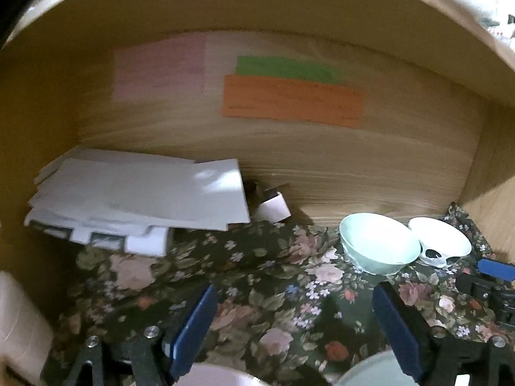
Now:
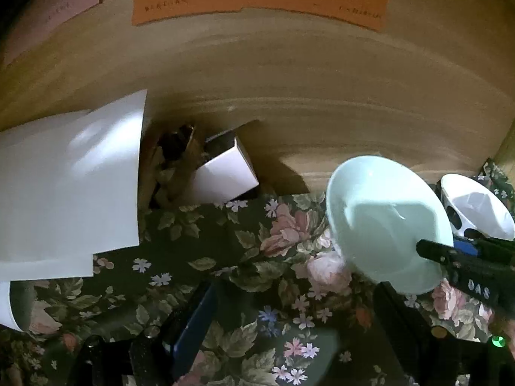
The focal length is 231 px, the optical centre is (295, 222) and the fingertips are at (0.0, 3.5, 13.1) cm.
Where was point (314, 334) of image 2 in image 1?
[318, 302]
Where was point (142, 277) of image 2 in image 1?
[228, 253]
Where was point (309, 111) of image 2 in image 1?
[318, 179]
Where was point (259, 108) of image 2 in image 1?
[290, 175]
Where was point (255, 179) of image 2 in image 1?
[289, 213]
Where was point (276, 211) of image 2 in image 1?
[298, 232]
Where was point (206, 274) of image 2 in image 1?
[256, 263]
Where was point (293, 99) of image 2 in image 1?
[310, 172]
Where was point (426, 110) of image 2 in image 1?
[393, 175]
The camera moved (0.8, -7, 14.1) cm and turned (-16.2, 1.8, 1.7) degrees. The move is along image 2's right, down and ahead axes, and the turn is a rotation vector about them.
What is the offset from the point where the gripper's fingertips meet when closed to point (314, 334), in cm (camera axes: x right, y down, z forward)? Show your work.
Match in image 1: (318, 302)
Lens distortion: small
Without the rotation = (318, 302) rotated by (16.2, -1.8, -1.7) degrees = (311, 233)
Disparity in y = 233 - 334 = -101 px
Pixels from centre = 233 - 222 = 11 px
Depth = (focal length · move down - pixels from centre · move ahead) / disparity = (231 · (-7) - 11 · 14.1) / (-101) = (-1617 - 155.1) / (-101) = -1772.1 / (-101) = 17.5 cm
Right of the camera ≈ 1.6 cm
Down from the camera ≈ 9.2 cm
From the fingertips = (right, down, depth) - fingertips = (1.6, 9.2, 17.5) - (0.0, 3.5, 13.1) = (1.6, 5.7, 4.4) cm
Between the fingers? no
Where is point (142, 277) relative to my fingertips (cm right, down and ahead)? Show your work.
Match in image 1: (228, 253)
Lens distortion: too large to triangulate
Depth by eye ≈ 11.8 cm
Right of the camera ≈ -9.5 cm
Down from the camera ≈ 3.4 cm
From the fingertips = (right, down, depth) - fingertips = (-9.5, 3.4, 11.8) - (0.0, 3.5, 13.1) = (-9.5, -0.1, -1.3) cm
Between the fingers? no
